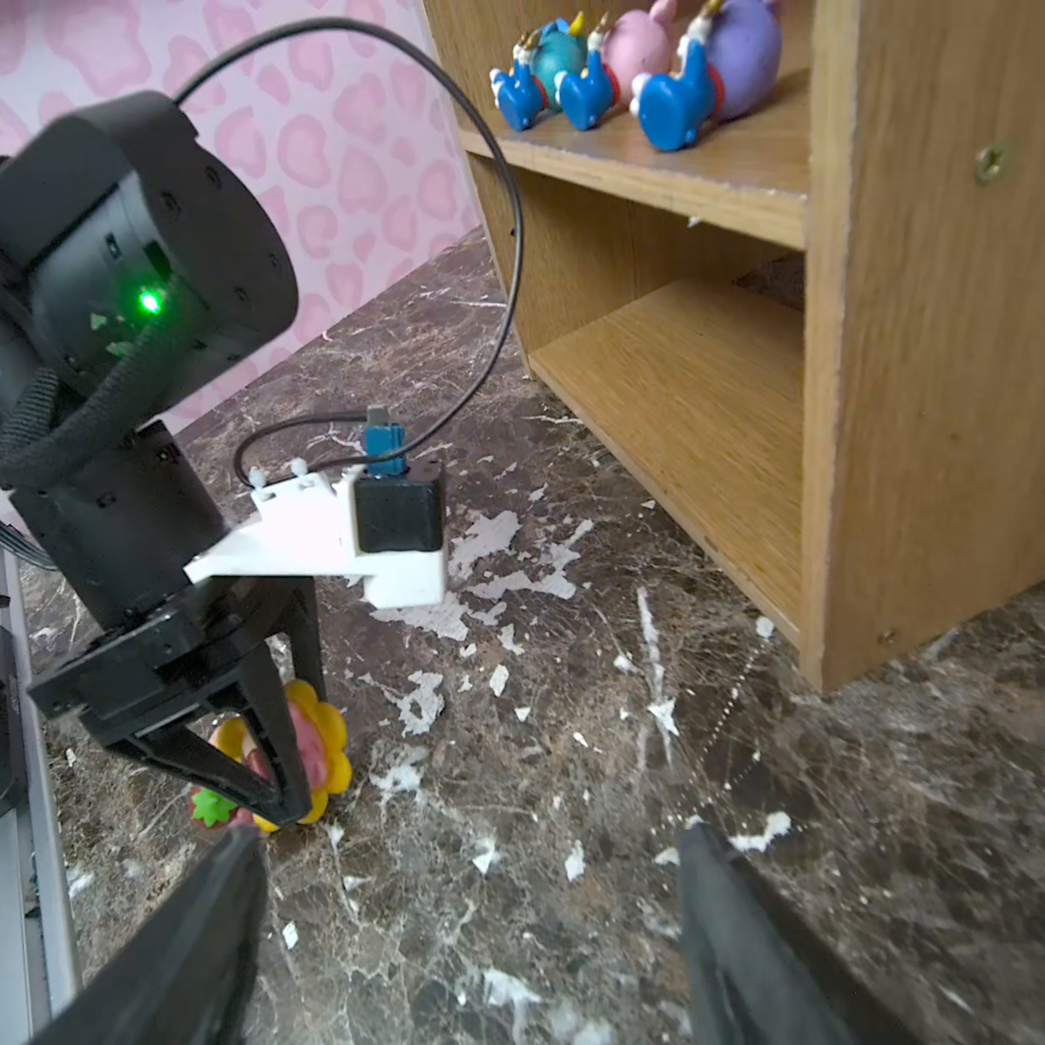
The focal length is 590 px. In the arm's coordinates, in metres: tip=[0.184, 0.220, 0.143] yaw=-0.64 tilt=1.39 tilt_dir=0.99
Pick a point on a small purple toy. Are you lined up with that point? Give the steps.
Small purple toy: pixel (731, 41)
Where the gripper would land if lowered vertically: below the image
Error right in the image ≈ 0.102 m
Error up in the image ≈ 0.167 m
Image right, in the arm's axes = (cos(yaw), sin(yaw)) = (cos(-0.64), sin(-0.64)) = (0.802, -0.597)
Image up, in the arm's axes = (-sin(yaw), cos(yaw)) = (0.597, 0.802)
Move = error right · image right + error up · image up = 0.102 · (0.802, -0.597) + 0.167 · (0.597, 0.802) = (0.182, 0.073) m
Target = tip + move = (0.184, 0.220) + (0.182, 0.073) = (0.366, 0.293) m
Distance to move = √(0.182² + 0.073²) = 0.196 m
Lined up (within 0.02 m)? 0.196 ≥ 0.02, so no
